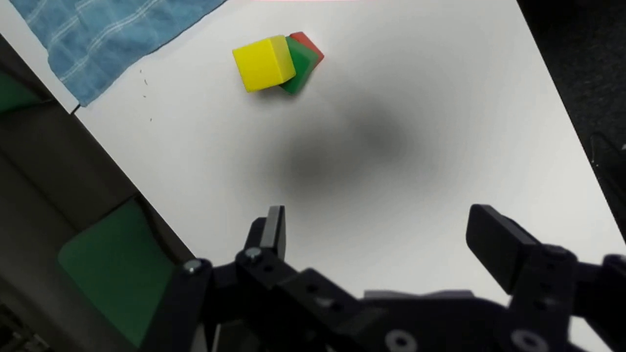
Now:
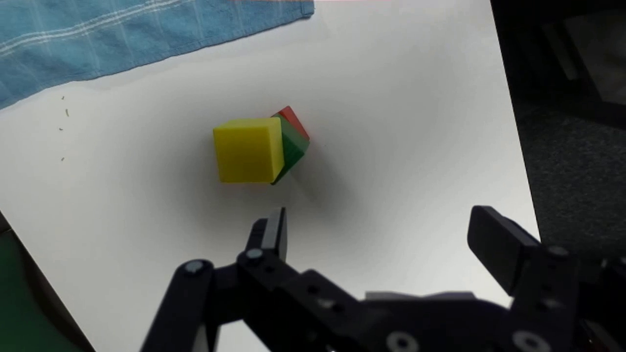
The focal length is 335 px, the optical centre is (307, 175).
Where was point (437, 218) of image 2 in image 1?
[452, 105]
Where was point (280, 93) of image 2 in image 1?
[293, 22]
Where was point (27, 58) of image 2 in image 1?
[111, 45]
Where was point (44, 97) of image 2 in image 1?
[128, 74]
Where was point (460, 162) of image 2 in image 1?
[464, 45]
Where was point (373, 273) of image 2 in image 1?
[404, 168]
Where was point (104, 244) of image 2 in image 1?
[192, 181]
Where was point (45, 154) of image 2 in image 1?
[139, 118]
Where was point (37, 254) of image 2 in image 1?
[151, 198]
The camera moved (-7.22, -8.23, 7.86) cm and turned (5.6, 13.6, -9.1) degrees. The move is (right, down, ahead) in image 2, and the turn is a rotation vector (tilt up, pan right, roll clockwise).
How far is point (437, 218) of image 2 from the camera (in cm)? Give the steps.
Same point in image 1: (452, 105)
Lens distortion: small
Without the rotation = (452, 105) rotated by (-5.6, -13.6, 9.1) degrees = (370, 158)
Shift in x = 370 - 437 = -67 px
Pixels from centre = 370 - 307 = 63 px
Depth = (focal length * move right - pixels from centre * move ahead) / shift = (335 * (-7.22) - 63 * 7.86) / (-67) = (-2418.7 - 495.18) / (-67) = -2913.88 / (-67) = 43.5 cm
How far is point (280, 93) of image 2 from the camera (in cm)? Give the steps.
Same point in image 1: (293, 22)
Lens distortion: small
Without the rotation = (293, 22) rotated by (-5.6, -13.6, 9.1) degrees = (236, 50)
Shift in x = 236 - 280 = -44 px
Pixels from centre = 236 - 307 = -71 px
Depth = (focal length * move right - pixels from centre * move ahead) / shift = (335 * (-7.22) - (-71) * 7.86) / (-44) = (-2418.7 - (-558.06)) / (-44) = -1860.64 / (-44) = 42.3 cm
